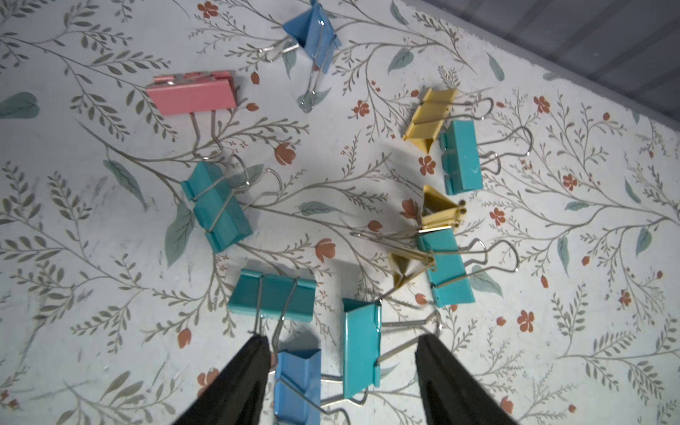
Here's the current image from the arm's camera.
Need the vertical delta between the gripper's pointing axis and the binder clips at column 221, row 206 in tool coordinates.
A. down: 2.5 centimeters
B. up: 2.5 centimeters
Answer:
B
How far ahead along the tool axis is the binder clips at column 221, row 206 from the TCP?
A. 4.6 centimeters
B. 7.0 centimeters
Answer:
B
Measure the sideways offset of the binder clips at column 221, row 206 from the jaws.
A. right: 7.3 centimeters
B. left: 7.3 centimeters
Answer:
B
